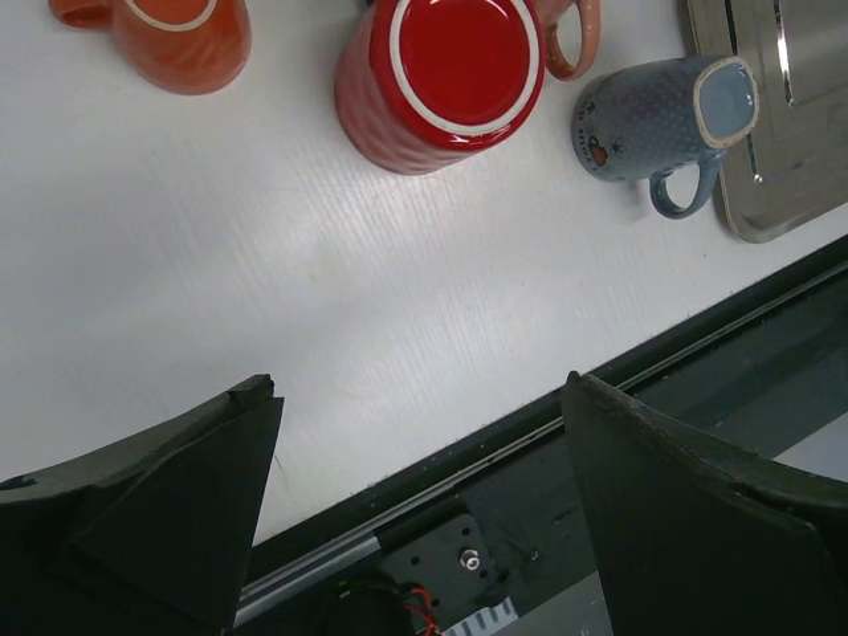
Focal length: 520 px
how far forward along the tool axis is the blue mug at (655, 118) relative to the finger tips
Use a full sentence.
The approach depth from the fingertips to the blue mug at (655, 118) is about 7.2 in.
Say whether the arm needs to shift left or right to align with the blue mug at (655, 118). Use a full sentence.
For alignment with the blue mug at (655, 118), the direction of travel is right.
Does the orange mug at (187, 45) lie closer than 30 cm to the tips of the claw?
yes
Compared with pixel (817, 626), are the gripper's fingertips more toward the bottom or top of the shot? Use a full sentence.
The gripper's fingertips are nearer the top of the shot than pixel (817, 626).
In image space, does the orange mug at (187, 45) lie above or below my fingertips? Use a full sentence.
In the image, the orange mug at (187, 45) is above the fingertips.
